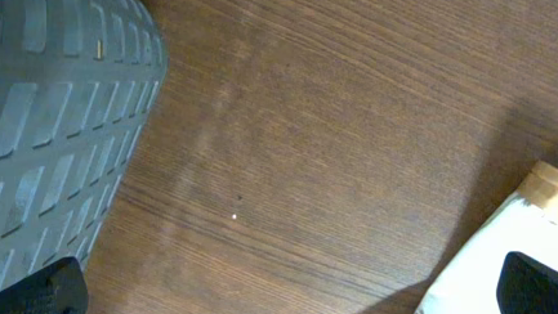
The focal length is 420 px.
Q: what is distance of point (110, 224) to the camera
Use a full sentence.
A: From where the picture was taken, point (110, 224) is about 13.3 in away.
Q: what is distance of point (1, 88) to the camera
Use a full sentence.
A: From where the picture was taken, point (1, 88) is about 4.7 in away.
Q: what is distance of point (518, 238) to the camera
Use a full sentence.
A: From where the picture was taken, point (518, 238) is about 10.7 in away.
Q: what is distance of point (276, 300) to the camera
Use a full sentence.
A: From where the picture was taken, point (276, 300) is about 13.2 in away.
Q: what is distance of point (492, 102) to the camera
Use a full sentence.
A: From where the picture was taken, point (492, 102) is about 11.5 in away.
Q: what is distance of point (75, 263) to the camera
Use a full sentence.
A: From where the picture was taken, point (75, 263) is about 3.7 in away.
